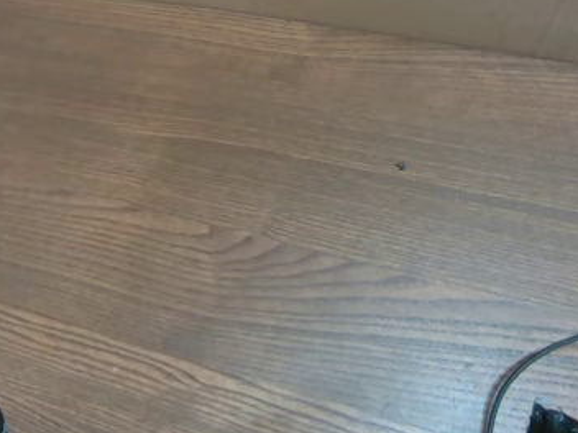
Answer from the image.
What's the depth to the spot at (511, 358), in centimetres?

about 41.3 centimetres

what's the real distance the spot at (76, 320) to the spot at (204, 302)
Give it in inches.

about 4.5 inches

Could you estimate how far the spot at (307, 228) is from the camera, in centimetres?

about 47.7 centimetres

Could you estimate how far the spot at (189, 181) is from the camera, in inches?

about 20.1 inches

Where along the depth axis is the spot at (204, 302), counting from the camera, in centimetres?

about 45.4 centimetres

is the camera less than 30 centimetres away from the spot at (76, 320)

nope

